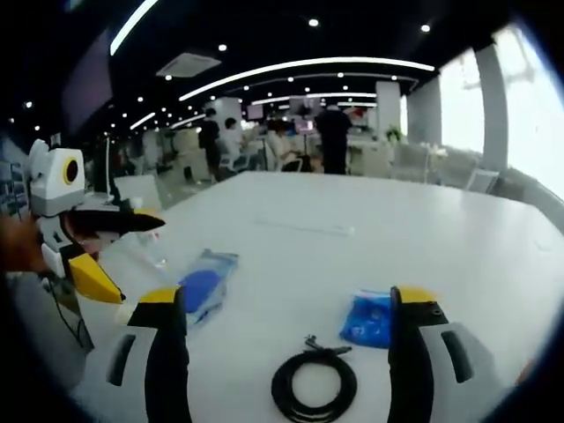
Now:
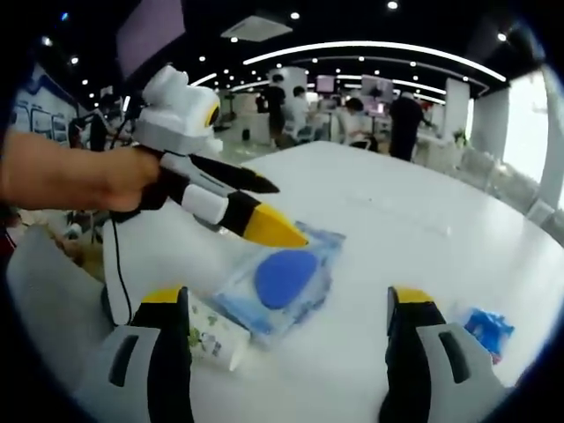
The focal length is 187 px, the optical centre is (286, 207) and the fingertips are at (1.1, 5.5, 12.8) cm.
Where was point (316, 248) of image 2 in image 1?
[217, 267]
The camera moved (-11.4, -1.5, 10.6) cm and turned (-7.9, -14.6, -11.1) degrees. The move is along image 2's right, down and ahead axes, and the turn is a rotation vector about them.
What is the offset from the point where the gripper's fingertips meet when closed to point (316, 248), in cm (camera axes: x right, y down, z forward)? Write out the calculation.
In image 1: (217, 267)
Lens distortion: too large to triangulate
Estimated depth ≈ 29.7 cm
Right of the camera ≈ 5.0 cm
Down from the camera ≈ 6.7 cm
From the fingertips = (right, down, depth) − fingertips = (5.0, 6.7, 29.7) − (1.1, 5.5, 12.8) = (3.9, 1.2, 16.9) cm
Between the fingers? no
